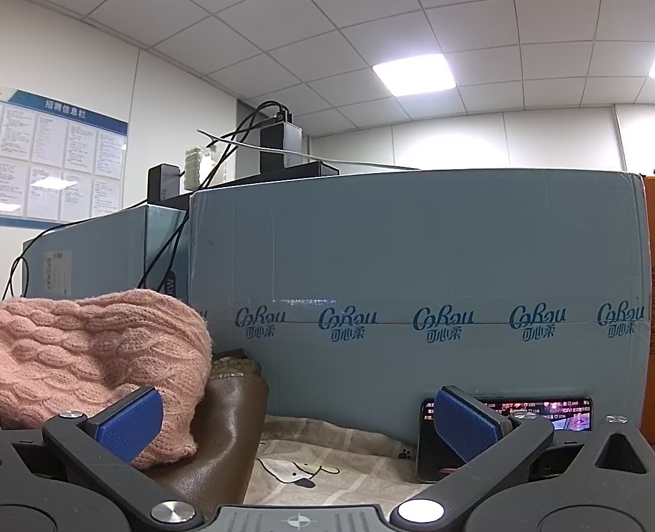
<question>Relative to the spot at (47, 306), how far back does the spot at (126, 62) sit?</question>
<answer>About 212.2 cm.</answer>
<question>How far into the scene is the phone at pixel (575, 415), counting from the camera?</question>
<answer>About 30.4 cm.</answer>
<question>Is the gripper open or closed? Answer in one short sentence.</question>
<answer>The gripper is open.</answer>
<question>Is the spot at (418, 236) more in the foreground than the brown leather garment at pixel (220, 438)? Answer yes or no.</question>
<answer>No.</answer>
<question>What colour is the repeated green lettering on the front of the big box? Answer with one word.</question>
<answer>Blue</answer>
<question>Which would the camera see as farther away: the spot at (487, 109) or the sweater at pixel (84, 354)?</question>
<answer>The spot at (487, 109).</answer>
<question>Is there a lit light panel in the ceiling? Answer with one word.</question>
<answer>Yes</answer>
